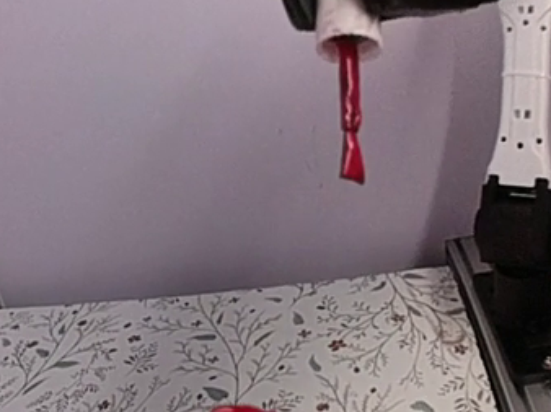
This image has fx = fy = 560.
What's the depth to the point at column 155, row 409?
51.4 cm
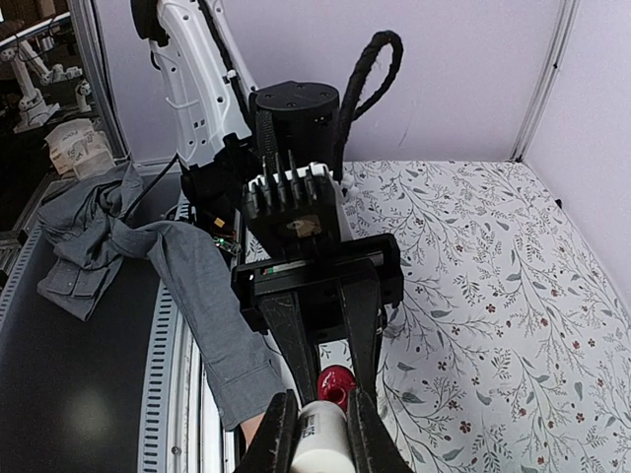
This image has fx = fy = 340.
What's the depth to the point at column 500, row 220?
61.8 cm
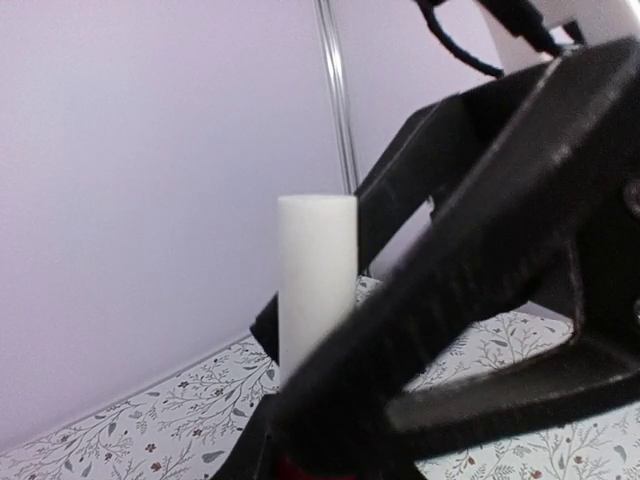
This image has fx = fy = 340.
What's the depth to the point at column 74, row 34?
38.5 cm
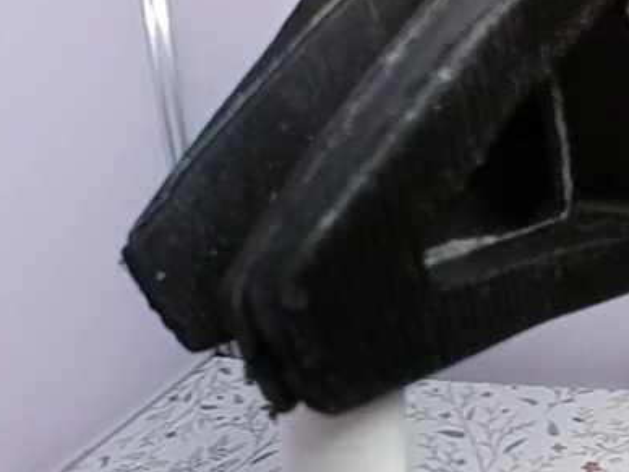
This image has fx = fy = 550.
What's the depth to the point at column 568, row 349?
64.5 cm
